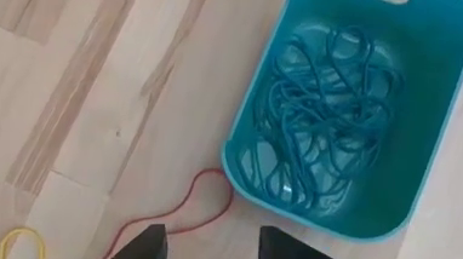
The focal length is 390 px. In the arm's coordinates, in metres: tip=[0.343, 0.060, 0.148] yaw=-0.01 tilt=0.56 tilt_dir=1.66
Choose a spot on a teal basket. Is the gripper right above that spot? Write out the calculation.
Teal basket: at (421, 29)
Spot straight below the gripper: (205, 251)
Offset right in the picture ≈ 0.132 m
Offset up in the picture ≈ 0.133 m
Picture right, in the arm's axes = (cos(yaw), sin(yaw)) = (cos(-0.01), sin(-0.01)) = (1.000, -0.010)
Picture up, in the arm's axes = (-sin(yaw), cos(yaw)) = (0.010, 1.000)
Move = offset right × picture right + offset up × picture up = 0.132 × (1.000, -0.010) + 0.133 × (0.010, 1.000) = (0.133, 0.132) m
Target = tip + move = (0.343, 0.060) + (0.133, 0.132) = (0.476, 0.192) m
Length of the move = √(0.133² + 0.132²) = 0.187 m
Lined up (within 0.02 m)? 0.187 ≥ 0.02, so no
